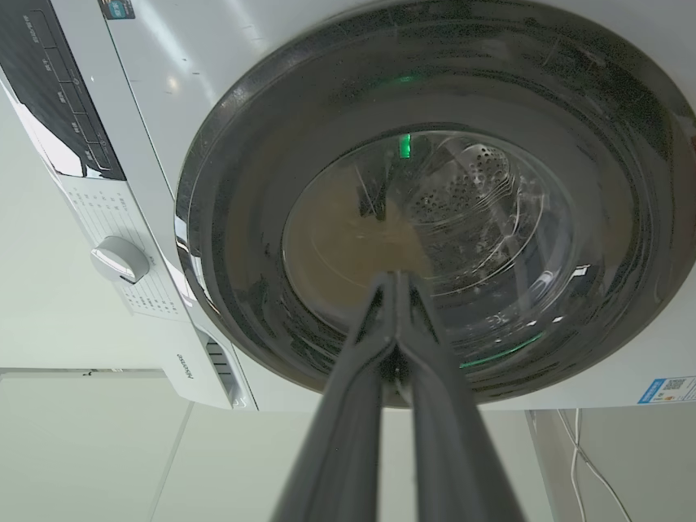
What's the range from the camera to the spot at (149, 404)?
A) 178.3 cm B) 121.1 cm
A)
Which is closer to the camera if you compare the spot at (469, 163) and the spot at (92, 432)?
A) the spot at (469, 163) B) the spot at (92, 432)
A)
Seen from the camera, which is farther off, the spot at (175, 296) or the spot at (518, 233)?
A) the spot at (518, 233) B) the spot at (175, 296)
B)
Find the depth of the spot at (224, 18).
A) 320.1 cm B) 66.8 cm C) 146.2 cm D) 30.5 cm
D)
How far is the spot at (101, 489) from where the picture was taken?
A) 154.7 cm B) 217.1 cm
A)
